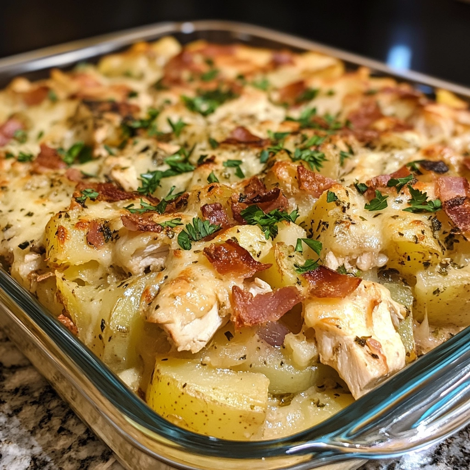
### How far away from the viewer does the potato slice at (209, 397) sit? No need to be exact. Say it as you would aloud.
Eleven inches.

### Tell me how far into the scene the chopped parsley garnish at (267, 219) sits, measured from the camera. No need to be exact. Say it as you would aloud.
Thirteen inches.

### how far away is point (460, 382) from the camera in this shot
No need to be exact. Say it as you would aloud.
Eleven inches.

### Based on this photo, what's the distance between the crispy bacon bit at (262, 305) and point (66, 298)? No need to be exact. Say it as you would aloud.
Three inches.

### Length of the straight line joining the chopped parsley garnish at (267, 219) and the potato slice at (209, 397)? No need to be exact. Say it as you would aloud.
Three inches.

### Next: point (295, 201) or the crispy bacon bit at (262, 305), which is closer to the camera?
The crispy bacon bit at (262, 305).

### please estimate depth for the diced chicken piece at (358, 335)
No need to be exact. Say it as you would aloud.
Eleven inches.

